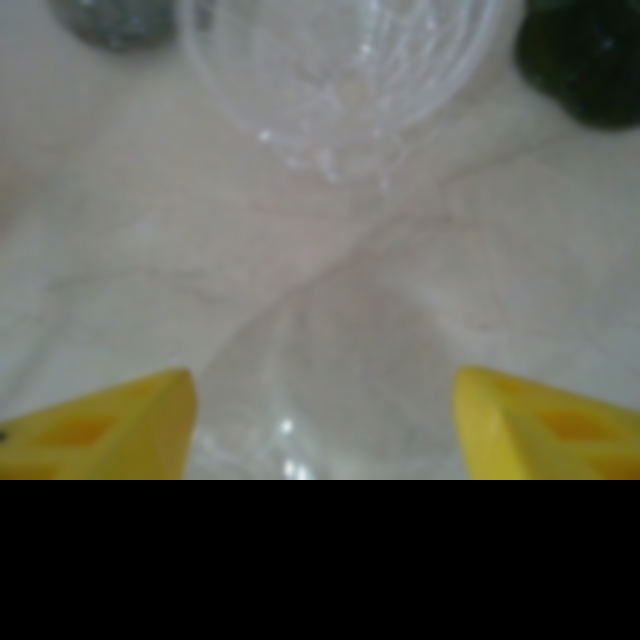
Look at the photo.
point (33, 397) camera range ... 22.5 cm.
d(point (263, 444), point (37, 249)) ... 17.4 cm.
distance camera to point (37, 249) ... 23.2 cm.
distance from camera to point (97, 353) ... 22.0 cm.
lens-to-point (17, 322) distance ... 23.1 cm.
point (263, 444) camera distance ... 19.9 cm.
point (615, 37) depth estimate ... 17.0 cm.
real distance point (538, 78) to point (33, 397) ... 31.8 cm.
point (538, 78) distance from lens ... 18.3 cm.
